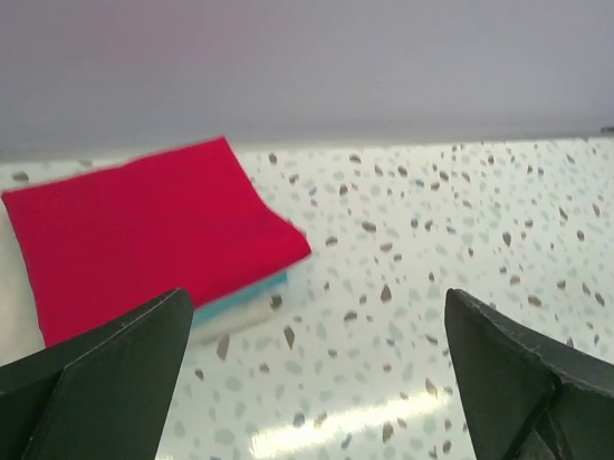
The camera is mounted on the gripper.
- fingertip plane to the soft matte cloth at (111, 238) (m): 0.21
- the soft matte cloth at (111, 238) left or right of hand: left
